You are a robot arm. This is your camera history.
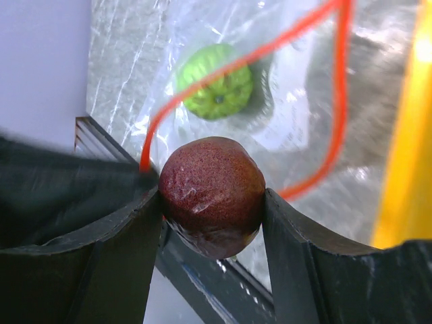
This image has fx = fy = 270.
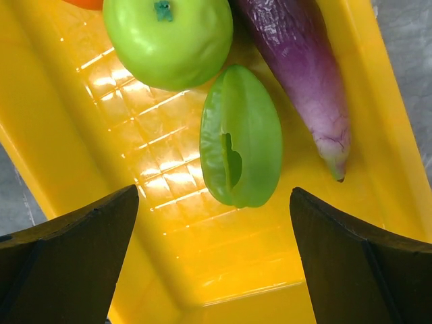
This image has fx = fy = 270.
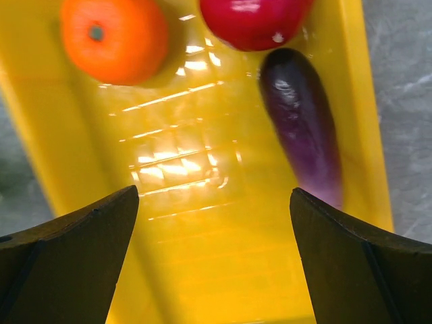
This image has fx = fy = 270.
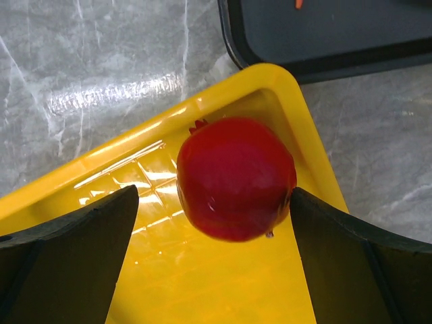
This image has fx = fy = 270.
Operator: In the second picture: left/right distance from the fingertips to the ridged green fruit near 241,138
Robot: Laterally, the ridged green fruit near 241,138 lies away from the gripper tips by 18mm to the right.
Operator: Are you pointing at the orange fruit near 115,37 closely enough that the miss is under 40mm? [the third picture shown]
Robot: No.
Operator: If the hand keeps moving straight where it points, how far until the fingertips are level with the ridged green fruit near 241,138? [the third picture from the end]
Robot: The fingertips would draw even with the ridged green fruit near 241,138 after a forward move of 36mm.
